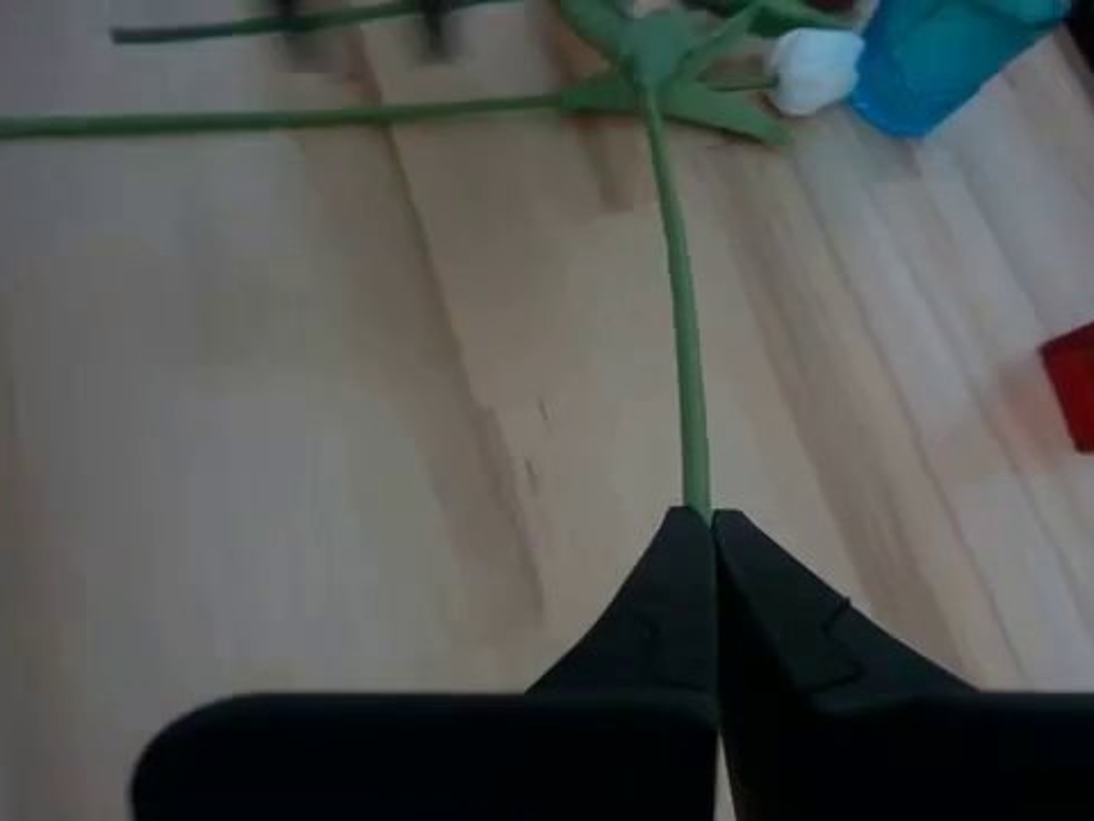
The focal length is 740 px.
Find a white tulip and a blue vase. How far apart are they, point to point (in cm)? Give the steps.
White tulip: pixel (812, 58), depth ≈ 31.7 cm
Blue vase: pixel (944, 44), depth ≈ 30.9 cm
Gap in the image plane ≈ 5.4 cm
Depth gap = 31.7 − 30.9 = 0.8 cm
Total distance = √(gap in the image plane² + depth gap²) = √(5.4² + 0.8²) = 5.5 cm
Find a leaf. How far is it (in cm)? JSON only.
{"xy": [691, 103], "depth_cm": 30.2}
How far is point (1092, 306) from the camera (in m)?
0.347
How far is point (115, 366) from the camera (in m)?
0.217
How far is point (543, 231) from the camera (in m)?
0.274
